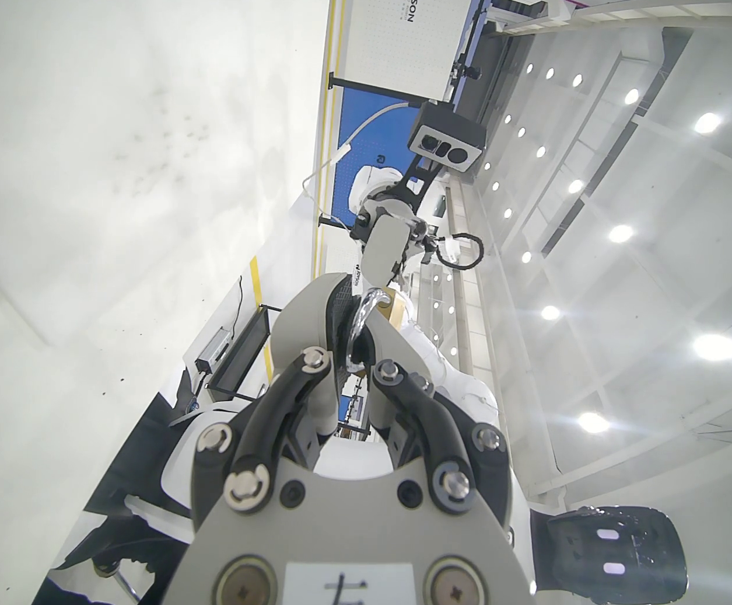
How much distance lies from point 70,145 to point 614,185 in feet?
25.110

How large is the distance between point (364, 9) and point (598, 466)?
23.957 ft

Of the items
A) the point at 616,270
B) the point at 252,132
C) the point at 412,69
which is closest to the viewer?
the point at 252,132

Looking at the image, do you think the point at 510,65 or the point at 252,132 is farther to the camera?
the point at 510,65

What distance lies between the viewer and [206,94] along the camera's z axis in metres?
0.244

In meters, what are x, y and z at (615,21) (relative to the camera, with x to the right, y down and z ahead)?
(5.102, -5.722, 4.931)

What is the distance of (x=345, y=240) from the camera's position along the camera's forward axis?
12.119ft

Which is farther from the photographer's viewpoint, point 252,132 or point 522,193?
point 522,193

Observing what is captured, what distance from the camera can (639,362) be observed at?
4737 millimetres

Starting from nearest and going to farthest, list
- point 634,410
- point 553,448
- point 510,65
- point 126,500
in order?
point 126,500 → point 634,410 → point 553,448 → point 510,65

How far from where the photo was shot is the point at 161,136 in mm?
209

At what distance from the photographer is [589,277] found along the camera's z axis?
572.3cm

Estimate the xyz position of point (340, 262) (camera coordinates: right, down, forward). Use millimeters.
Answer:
(-366, -571, 3986)

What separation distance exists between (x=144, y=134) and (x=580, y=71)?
367.13 inches

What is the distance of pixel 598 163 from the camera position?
569.3 centimetres

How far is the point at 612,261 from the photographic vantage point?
533.3cm

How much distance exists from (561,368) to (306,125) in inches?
289.22

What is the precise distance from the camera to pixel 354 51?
7.754 ft

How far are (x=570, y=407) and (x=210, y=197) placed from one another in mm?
7416

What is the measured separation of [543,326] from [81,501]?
7.744 m

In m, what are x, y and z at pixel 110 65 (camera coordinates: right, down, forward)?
(-0.159, -0.148, 0.151)

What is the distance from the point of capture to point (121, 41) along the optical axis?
0.151 m

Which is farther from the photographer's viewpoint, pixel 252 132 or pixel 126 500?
pixel 126 500
